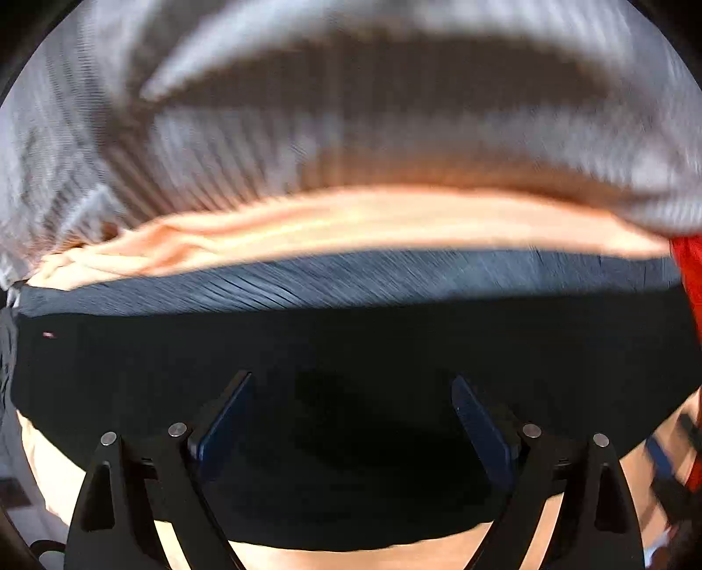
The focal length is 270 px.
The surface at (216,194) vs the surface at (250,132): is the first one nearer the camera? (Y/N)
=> N
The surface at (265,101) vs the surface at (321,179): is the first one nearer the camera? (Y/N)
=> Y
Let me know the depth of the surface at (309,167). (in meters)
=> about 0.17m
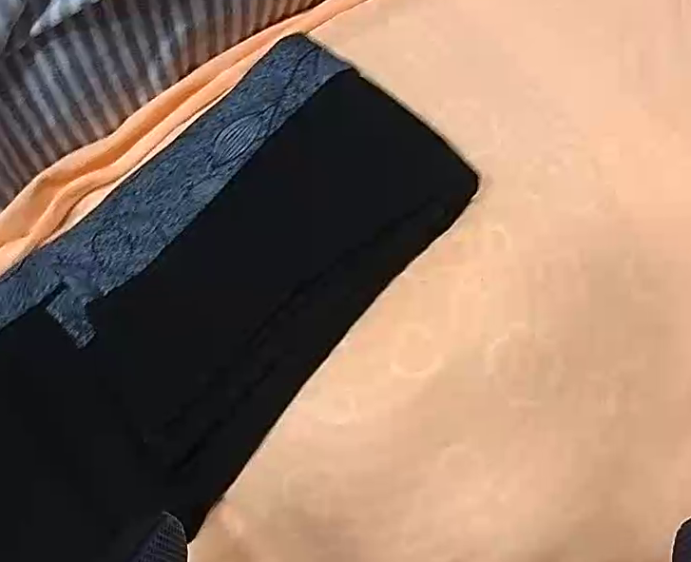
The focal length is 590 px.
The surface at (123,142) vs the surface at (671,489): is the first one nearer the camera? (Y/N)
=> N
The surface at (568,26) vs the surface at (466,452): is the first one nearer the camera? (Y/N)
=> N
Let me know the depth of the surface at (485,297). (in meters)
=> about 0.32m
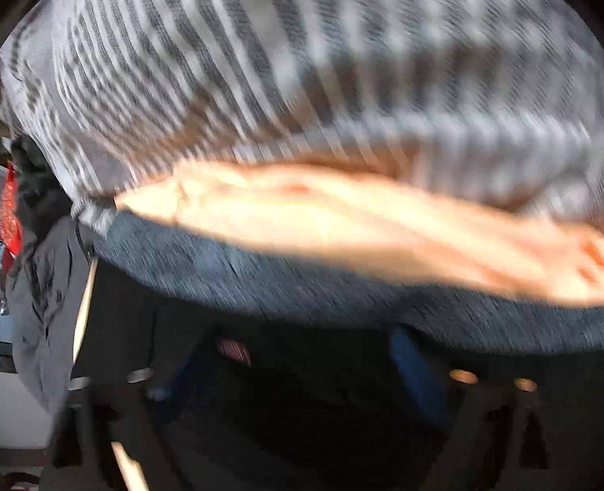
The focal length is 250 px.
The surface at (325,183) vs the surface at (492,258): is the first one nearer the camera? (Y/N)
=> N
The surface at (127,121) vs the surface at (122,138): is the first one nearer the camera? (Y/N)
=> Y
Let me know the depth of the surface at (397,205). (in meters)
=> about 0.14m
